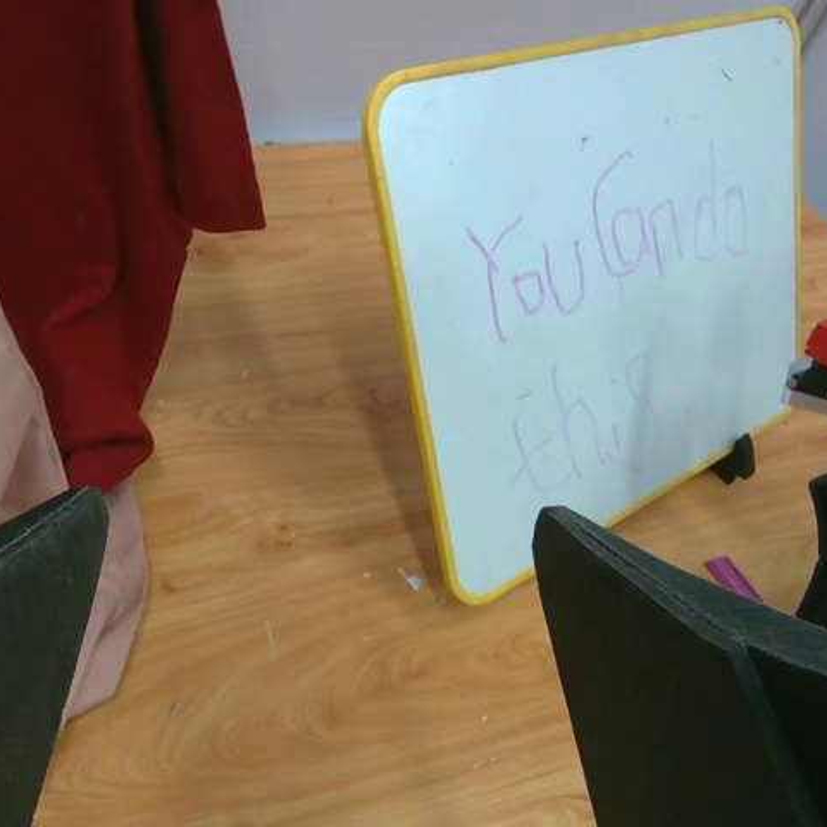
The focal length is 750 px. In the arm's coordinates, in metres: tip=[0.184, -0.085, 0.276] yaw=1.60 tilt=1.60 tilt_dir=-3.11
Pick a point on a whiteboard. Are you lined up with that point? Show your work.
Whiteboard: pixel (584, 164)
Where the gripper would land, going straight down: below the image
Offset right in the image ≈ 0.146 m
Offset up in the image ≈ 0.285 m
Image right, in the arm's axes = (cos(yaw), sin(yaw)) = (cos(1.60), sin(1.60)) = (-0.029, 1.000)
Image up, in the arm's axes = (-sin(yaw), cos(yaw)) = (-1.000, -0.029)
Move = offset right * image right + offset up * image up = 0.146 * (-0.029, 1.000) + 0.285 * (-1.000, -0.029) = (-0.289, 0.138) m
Goal = tip + move = (0.184, -0.085) + (-0.289, 0.138) = (-0.105, 0.053) m
Length of the move = sqrt((-0.289)^2 + 0.138^2) = 0.320 m
Lined up (within 0.02 m)? 0.320 >= 0.02, so no
